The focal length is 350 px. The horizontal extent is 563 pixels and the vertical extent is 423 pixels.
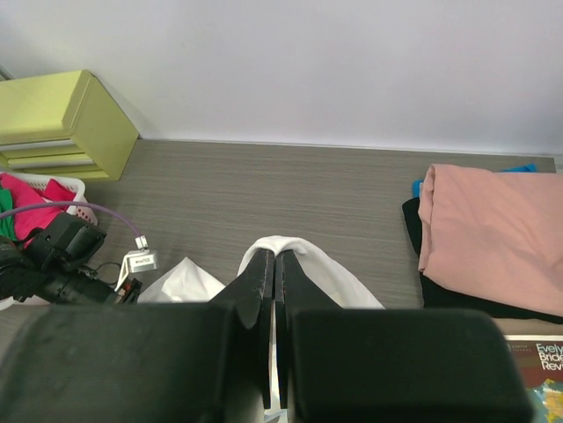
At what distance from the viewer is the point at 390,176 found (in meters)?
0.644

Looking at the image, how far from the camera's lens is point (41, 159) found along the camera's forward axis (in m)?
0.761

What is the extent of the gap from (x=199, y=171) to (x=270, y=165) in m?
0.162

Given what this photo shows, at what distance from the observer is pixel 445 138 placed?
639mm

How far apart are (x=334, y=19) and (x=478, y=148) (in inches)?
14.12

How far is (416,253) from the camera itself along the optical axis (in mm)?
535

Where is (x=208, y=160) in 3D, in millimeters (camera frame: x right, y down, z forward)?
(-165, -112, 769)

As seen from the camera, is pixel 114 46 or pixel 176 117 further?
pixel 176 117

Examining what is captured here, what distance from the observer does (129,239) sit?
2.293 ft

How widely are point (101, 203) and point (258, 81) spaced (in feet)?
1.462

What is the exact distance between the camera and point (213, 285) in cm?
59.3

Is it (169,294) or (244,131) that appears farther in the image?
(244,131)

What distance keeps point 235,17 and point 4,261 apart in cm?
46.5

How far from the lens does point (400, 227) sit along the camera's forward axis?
0.585 metres

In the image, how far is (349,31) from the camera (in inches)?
20.24

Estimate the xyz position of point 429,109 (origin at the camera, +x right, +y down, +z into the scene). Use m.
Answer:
(0.256, -0.176, 0.596)

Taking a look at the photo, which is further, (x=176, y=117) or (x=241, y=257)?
(x=176, y=117)
